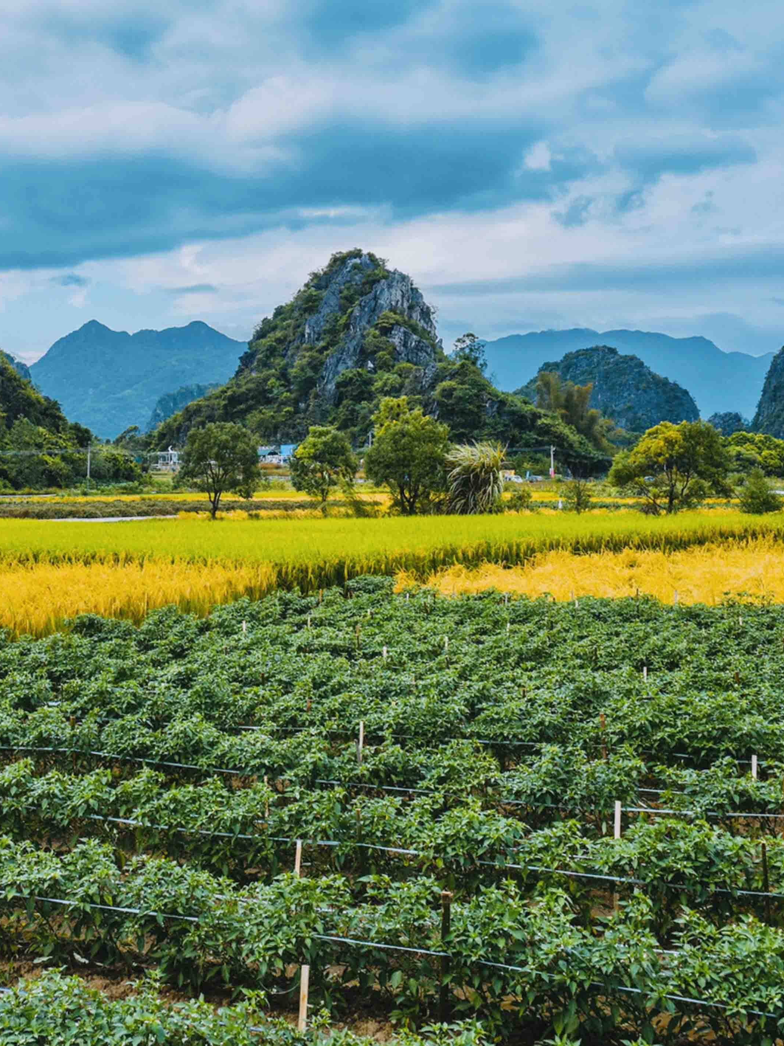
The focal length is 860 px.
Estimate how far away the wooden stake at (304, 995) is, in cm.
439.8
